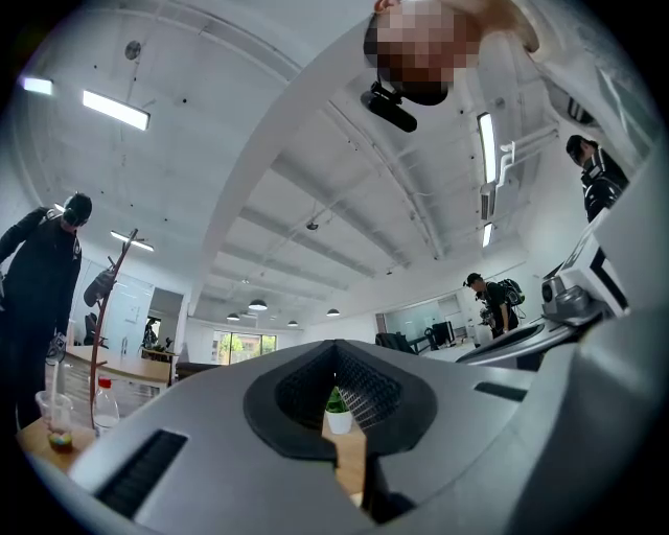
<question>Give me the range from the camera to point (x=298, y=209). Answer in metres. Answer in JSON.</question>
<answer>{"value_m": 3.16}</answer>
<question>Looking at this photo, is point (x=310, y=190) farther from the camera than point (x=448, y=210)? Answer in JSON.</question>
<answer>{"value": false}</answer>
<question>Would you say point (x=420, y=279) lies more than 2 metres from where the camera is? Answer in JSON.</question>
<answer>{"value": true}</answer>
